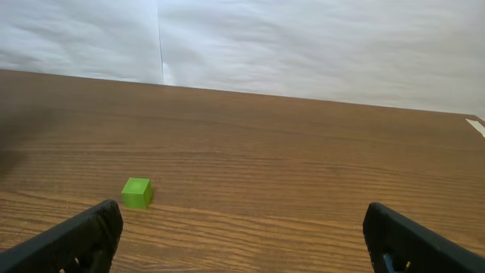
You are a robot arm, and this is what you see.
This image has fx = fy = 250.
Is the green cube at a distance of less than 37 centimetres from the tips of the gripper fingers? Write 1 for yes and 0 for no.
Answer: 1
